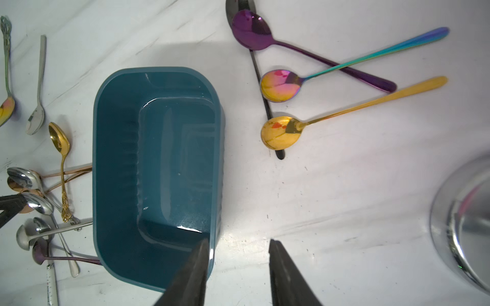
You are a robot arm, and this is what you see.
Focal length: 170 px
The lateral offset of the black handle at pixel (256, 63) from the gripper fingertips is 0.9 inches to the right.
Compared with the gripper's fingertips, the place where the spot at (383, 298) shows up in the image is lower.
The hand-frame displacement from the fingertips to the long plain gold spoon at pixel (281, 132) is 2.0 inches to the right, 0.6 inches up and 5.3 inches forward.
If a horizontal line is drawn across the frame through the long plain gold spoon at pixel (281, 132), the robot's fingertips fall below it.
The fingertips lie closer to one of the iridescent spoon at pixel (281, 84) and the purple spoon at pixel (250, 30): the iridescent spoon.
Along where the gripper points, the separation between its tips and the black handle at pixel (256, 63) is 7.7 inches.
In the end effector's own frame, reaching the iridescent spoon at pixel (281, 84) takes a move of 2.0 inches to the right, 2.5 inches up and 6.3 inches forward.
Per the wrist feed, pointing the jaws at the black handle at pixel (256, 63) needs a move up.
